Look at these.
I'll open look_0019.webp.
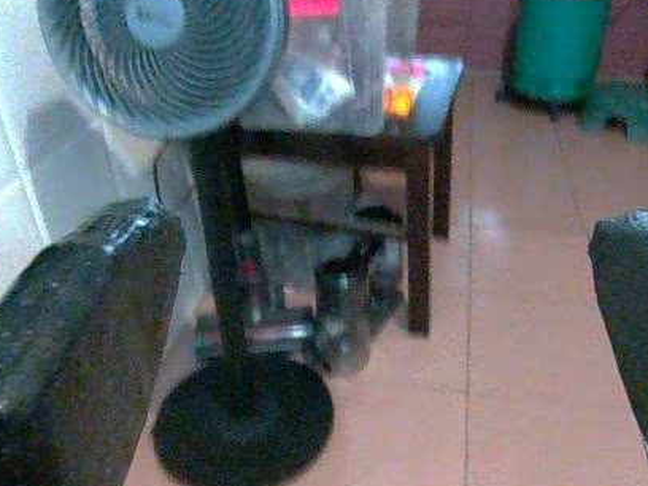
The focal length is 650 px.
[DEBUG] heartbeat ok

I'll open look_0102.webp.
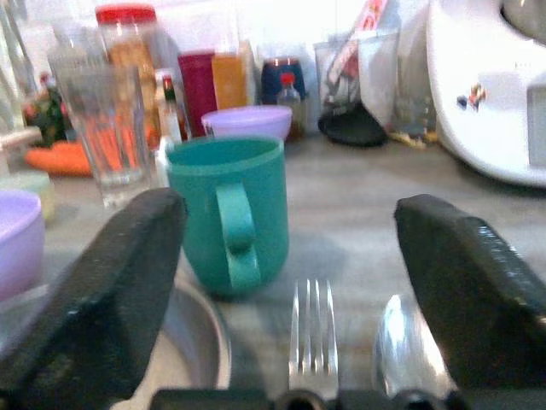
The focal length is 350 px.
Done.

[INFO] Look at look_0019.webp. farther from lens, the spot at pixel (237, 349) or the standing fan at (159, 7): The spot at pixel (237, 349).
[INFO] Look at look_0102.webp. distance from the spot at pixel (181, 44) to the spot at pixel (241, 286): 64.6 cm.
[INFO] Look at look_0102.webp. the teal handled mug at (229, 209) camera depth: 16.6 cm.
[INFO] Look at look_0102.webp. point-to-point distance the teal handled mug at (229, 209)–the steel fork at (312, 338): 7.9 cm.
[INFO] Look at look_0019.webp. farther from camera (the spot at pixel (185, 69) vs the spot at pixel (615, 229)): The spot at pixel (185, 69).
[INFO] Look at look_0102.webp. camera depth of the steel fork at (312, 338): 17.9 cm.
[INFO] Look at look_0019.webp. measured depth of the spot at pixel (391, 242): 120.5 cm.
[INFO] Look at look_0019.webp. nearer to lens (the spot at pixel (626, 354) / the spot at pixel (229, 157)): The spot at pixel (626, 354).
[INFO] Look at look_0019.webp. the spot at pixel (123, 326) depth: 7.7 cm.
